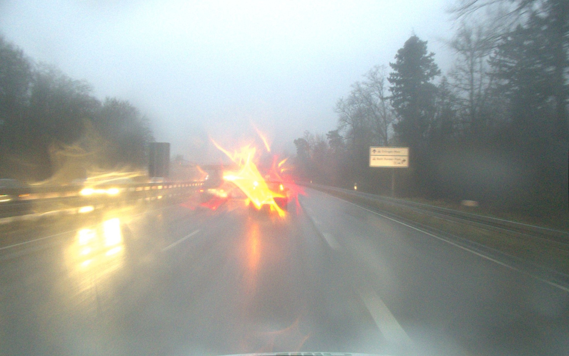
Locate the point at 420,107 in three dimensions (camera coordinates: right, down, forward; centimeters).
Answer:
(1161, -570, 4248)

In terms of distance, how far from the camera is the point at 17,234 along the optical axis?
12295 mm

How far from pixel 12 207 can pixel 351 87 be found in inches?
1346

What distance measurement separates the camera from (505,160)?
4036cm

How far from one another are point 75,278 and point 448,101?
39.2 m

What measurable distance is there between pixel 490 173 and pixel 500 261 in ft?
109

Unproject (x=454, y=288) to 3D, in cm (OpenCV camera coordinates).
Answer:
(237, 155, 687)

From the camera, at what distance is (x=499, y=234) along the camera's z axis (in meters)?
11.5

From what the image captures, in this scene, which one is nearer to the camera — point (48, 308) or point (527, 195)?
point (48, 308)

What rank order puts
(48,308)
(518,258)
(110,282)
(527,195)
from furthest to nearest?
1. (527,195)
2. (518,258)
3. (110,282)
4. (48,308)

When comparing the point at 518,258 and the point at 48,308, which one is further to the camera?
the point at 518,258

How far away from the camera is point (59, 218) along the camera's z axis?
1632cm

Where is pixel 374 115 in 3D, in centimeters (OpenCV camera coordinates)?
(770, -514, 4304)

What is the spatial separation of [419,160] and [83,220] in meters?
32.7

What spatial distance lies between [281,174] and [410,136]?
26469 millimetres

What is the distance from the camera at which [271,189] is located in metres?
19.1

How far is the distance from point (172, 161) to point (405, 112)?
22.7 meters

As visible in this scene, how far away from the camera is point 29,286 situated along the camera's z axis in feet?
22.2

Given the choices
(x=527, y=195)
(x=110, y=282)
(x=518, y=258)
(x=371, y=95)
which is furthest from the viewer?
(x=371, y=95)

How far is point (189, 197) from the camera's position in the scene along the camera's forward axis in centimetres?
2781

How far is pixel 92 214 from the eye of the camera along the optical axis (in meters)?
19.0

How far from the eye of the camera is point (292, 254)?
947cm

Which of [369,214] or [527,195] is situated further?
[369,214]
